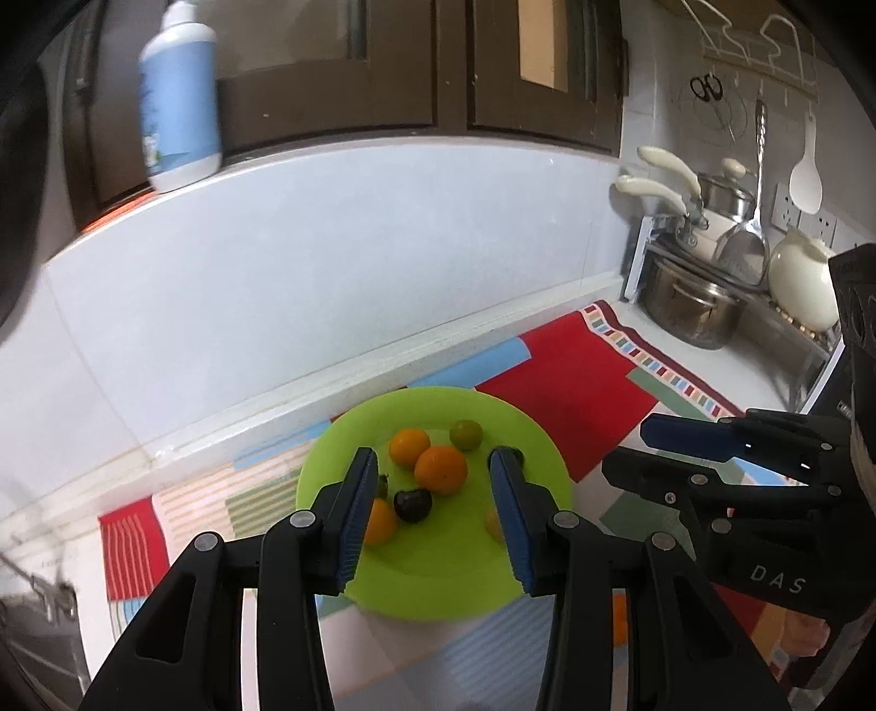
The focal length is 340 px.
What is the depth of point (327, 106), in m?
0.22
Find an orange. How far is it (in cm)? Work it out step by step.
Location: (442, 470)
Edges: (414, 469), (466, 469)
Size in the image = 466 - 414 = 52 px
Physical size ≈ 3.9 cm
Distance from the camera = focal length · physical size / size in the image = 340 · 3.9 / 52 = 25.5 cm
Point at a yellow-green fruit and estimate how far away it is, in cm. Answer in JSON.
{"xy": [466, 435], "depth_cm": 28.2}
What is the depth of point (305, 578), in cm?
6.1
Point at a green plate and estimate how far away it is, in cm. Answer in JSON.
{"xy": [442, 566], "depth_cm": 21.1}
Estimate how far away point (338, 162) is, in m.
0.20
